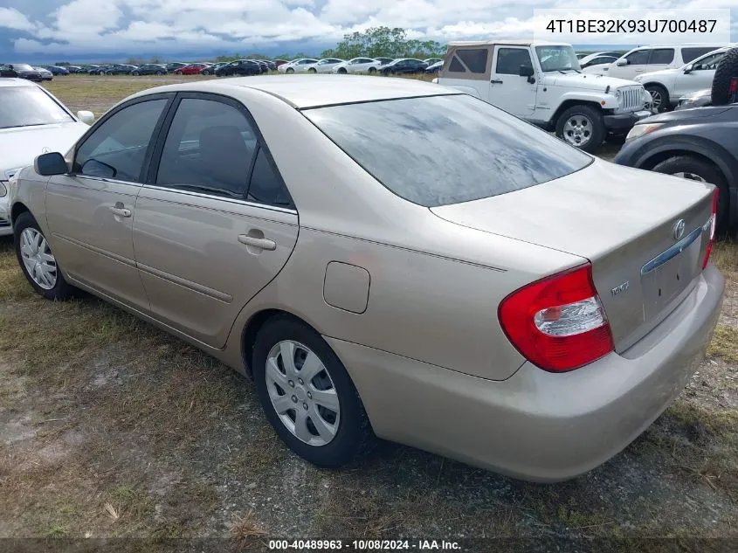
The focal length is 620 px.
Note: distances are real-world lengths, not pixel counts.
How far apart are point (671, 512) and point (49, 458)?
2.64 m

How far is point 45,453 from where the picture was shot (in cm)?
283

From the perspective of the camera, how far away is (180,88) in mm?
3279

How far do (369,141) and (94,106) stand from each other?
74.7ft

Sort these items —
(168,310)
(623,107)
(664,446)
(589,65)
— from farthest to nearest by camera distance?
1. (589,65)
2. (623,107)
3. (168,310)
4. (664,446)

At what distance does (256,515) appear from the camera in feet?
7.93

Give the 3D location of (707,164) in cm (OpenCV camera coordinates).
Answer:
(285, -94, 518)

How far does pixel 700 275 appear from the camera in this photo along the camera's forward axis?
2.67 meters

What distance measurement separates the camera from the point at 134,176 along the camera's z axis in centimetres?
337

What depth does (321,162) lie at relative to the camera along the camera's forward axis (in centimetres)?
240

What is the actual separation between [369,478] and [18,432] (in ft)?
5.80

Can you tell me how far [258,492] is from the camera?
100 inches

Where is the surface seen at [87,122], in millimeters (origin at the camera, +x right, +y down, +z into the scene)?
(-3613, -1975, 7930)

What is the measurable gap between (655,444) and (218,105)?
8.35 ft

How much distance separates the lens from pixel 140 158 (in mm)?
3357

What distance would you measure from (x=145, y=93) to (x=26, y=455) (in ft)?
6.58

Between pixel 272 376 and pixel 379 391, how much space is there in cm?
68

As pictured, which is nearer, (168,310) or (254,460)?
(254,460)

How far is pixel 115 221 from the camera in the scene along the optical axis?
3.40 metres

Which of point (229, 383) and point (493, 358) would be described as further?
point (229, 383)

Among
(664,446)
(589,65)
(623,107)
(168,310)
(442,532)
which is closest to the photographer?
(442,532)

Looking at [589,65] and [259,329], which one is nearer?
[259,329]

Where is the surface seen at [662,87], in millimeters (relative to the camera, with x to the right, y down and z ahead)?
(6708, -4312, 14109)
